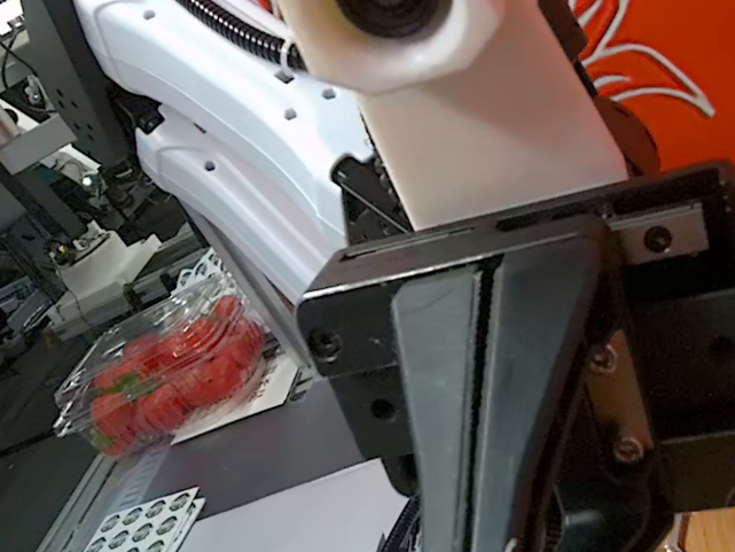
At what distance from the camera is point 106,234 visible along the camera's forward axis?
144.6cm

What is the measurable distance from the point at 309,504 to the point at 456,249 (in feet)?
1.712

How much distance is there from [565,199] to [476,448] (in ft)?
0.214

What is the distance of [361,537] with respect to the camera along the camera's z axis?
0.578m

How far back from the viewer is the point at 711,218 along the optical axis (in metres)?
0.139

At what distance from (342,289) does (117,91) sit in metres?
0.323

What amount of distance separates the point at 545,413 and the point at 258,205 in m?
0.326

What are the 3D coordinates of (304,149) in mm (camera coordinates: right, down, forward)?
(-27, -58, 387)

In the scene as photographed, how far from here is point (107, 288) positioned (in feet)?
4.456

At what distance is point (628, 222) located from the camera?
0.479 ft

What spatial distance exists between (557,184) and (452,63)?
1.60 inches

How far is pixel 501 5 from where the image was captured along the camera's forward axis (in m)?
0.137

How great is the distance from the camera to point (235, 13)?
395 millimetres

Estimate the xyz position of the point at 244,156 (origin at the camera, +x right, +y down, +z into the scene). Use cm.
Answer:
(-6.0, -5.9, 42.1)

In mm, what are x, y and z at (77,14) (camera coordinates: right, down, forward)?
(-144, -126, 430)

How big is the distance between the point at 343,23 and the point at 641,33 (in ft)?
1.856

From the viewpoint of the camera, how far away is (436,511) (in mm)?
111

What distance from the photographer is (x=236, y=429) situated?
81.6 centimetres
